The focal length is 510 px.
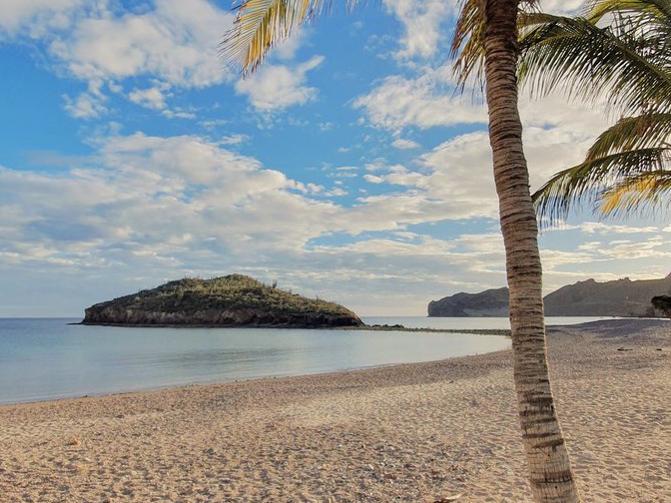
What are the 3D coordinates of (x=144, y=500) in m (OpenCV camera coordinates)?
(-2.30, 3.01, 5.88)

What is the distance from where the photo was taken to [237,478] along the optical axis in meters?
6.78

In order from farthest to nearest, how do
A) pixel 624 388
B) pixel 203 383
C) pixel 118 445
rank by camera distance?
pixel 203 383
pixel 624 388
pixel 118 445

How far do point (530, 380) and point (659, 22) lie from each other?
4207mm

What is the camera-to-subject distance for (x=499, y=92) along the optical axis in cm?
362

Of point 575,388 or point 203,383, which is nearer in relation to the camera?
point 575,388

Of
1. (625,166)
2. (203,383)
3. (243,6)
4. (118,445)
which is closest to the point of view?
(243,6)

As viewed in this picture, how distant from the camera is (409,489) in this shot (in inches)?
246

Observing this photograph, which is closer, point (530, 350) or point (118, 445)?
point (530, 350)

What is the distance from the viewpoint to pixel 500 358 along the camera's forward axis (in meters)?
26.2

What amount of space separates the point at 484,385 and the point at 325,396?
5074 mm

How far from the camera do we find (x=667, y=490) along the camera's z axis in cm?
582

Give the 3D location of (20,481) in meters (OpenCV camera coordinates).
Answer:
(-4.22, 3.11, 6.55)

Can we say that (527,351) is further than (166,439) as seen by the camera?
No

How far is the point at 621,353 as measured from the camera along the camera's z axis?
2310 cm

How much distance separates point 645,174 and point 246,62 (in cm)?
505

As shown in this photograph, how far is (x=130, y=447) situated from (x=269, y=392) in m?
7.58

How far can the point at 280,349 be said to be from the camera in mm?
38286

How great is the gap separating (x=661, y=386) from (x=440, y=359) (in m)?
15.9

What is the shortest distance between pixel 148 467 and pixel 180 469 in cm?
53

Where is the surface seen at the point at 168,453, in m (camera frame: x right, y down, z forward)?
(-2.78, 3.39, 8.18)

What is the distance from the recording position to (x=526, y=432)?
340cm

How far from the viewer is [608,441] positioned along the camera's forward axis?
818 cm
